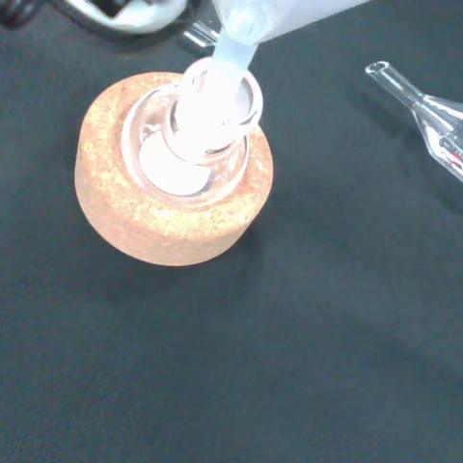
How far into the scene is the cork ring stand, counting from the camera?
It's 22.4 centimeters away.

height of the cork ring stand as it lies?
Its top is 3.6 centimeters up.

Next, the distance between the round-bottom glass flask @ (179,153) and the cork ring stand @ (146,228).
Best guess: 3.1 centimeters.

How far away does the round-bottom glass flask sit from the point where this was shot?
Somewhere near 22.7 centimeters.

